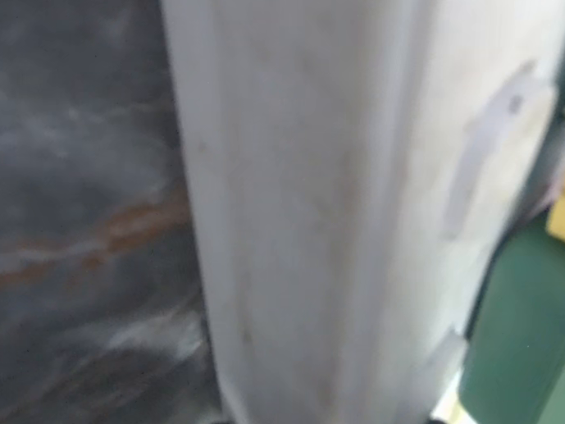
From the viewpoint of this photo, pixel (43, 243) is 5.6 cm away.
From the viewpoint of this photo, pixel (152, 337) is 7.8 cm away.
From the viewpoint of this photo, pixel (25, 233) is 5.4 cm away.
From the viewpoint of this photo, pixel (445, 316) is 7.3 cm away.
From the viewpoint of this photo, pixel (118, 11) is 4.9 cm away.
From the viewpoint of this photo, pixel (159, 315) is 7.6 cm away.
